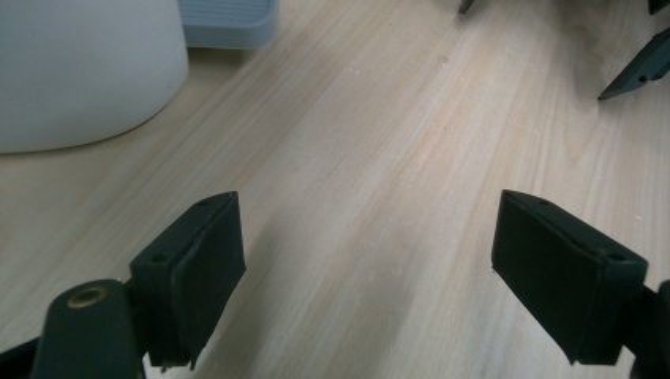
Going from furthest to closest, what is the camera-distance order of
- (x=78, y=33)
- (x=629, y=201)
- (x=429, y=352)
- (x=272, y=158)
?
(x=629, y=201)
(x=272, y=158)
(x=429, y=352)
(x=78, y=33)

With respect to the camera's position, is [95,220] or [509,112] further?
[509,112]

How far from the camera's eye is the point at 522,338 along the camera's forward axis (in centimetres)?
12.2

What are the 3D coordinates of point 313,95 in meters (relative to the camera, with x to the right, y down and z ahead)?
(-0.010, -0.043, 0.158)

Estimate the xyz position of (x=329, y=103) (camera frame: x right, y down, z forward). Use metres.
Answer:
(-0.003, -0.040, 0.157)

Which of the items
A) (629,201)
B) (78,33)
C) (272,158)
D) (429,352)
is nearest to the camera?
(78,33)

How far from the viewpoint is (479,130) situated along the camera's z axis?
0.166m

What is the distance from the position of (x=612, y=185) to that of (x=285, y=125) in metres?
0.158

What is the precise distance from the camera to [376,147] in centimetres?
15.0

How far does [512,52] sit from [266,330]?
199 millimetres

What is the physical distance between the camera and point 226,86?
152mm

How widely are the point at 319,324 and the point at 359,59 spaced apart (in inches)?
5.04

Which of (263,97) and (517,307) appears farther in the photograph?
(263,97)

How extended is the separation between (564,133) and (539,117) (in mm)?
15

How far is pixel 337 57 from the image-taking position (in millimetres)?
172

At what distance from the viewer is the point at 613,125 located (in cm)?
18.5

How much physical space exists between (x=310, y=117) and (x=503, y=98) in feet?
0.342

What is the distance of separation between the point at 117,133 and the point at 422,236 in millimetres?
123

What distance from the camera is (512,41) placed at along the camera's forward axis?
0.205 metres

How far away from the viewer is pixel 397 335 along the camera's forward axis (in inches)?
4.52

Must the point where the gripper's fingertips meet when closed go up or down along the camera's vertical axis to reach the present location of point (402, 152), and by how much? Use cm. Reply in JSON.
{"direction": "up", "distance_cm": 2.4}

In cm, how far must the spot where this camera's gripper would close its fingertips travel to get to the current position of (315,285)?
3.1

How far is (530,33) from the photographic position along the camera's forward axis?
0.211m

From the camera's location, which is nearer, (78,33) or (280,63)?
(78,33)

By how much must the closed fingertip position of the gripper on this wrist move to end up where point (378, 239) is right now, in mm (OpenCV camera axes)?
(7, 11, 17)

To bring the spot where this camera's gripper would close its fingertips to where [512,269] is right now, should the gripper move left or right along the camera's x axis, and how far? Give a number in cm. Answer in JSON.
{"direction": "right", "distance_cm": 3.7}

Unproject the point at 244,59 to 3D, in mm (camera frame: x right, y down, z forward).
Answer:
(-43, -62, 161)
